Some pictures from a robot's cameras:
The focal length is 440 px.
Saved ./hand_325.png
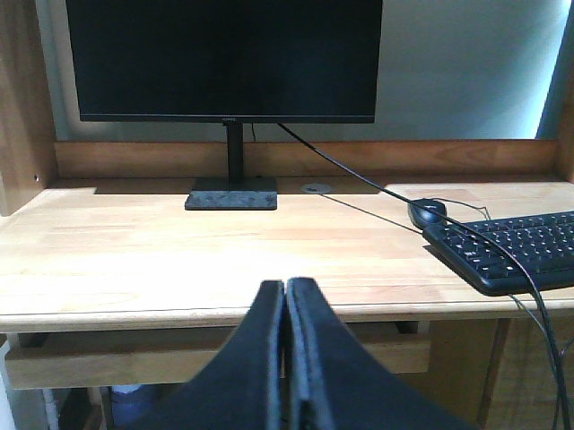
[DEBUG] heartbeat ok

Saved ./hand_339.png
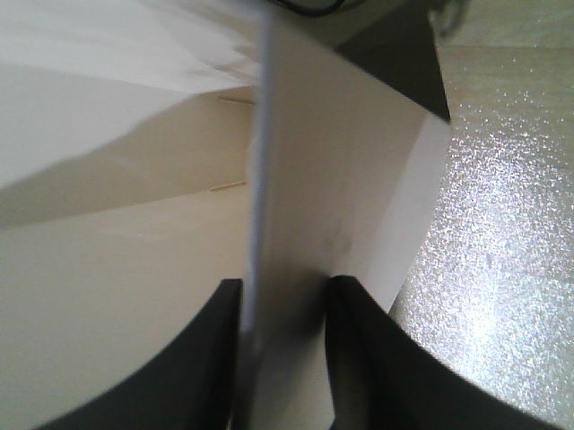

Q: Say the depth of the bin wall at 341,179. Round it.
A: 12 cm
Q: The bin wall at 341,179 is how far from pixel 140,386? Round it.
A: 7 cm
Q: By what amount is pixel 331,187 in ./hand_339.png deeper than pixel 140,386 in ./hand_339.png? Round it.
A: 4 cm
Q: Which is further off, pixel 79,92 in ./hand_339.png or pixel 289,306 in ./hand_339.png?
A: Pixel 79,92 in ./hand_339.png
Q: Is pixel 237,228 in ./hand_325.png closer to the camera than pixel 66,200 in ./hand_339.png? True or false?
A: False
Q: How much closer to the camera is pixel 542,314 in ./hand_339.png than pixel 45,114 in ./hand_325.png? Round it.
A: 36 cm
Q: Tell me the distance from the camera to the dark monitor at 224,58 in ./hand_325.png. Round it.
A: 78 cm
